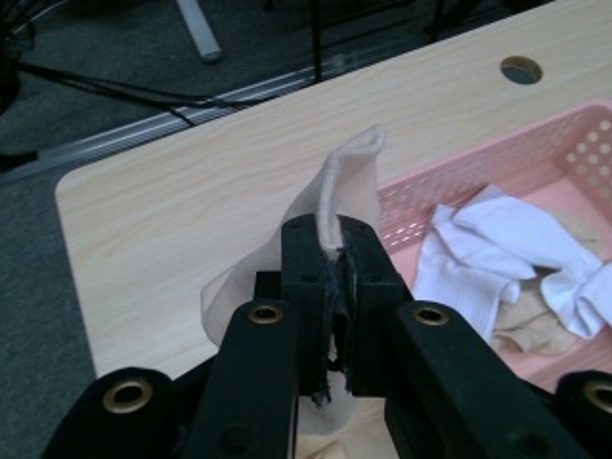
* **the surface at column 530, row 136 range from camera:** 14.7 inches
* **camera depth of the surface at column 417, row 67:** 20.1 inches
* **the surface at column 324, row 75 distance from viewpoint:** 53.6 inches
* **depth to the surface at column 308, row 69:** 56.1 inches
* **the surface at column 20, row 343 depth (from camera):** 38.8 inches
* **far object the surface at column 173, row 109 vs the surface at column 503, row 293:** The surface at column 173, row 109
* **line length the surface at column 20, row 343 to the surface at column 173, row 109:** 31.7 inches
